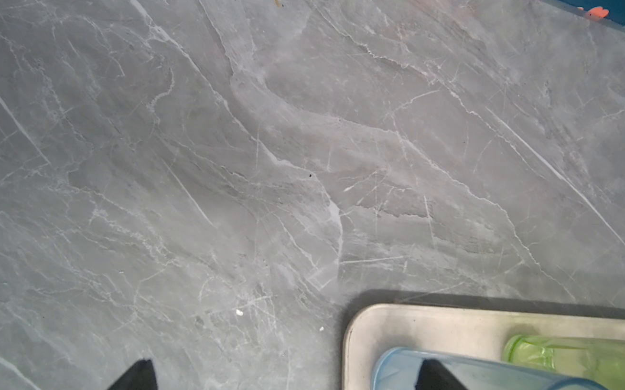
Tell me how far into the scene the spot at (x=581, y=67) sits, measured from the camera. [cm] 46.1
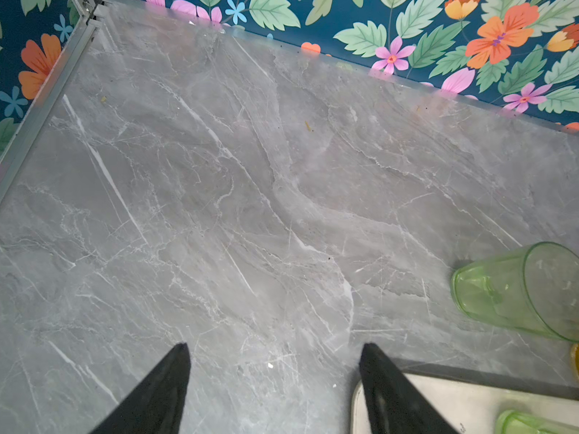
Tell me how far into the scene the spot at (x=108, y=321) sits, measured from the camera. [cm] 23.0
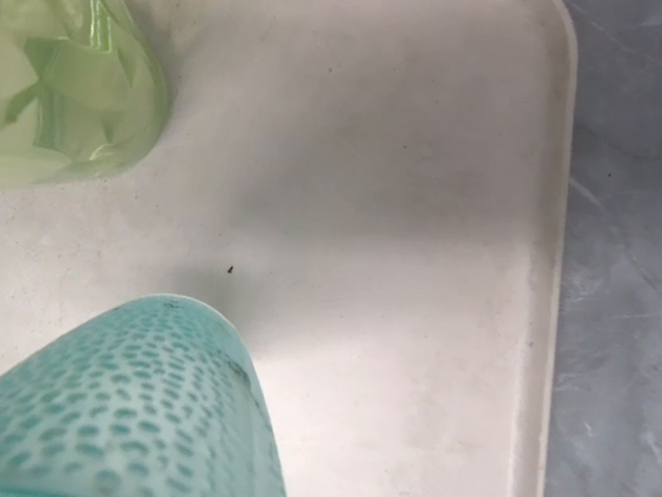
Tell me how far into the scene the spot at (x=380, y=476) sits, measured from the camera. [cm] 22.7
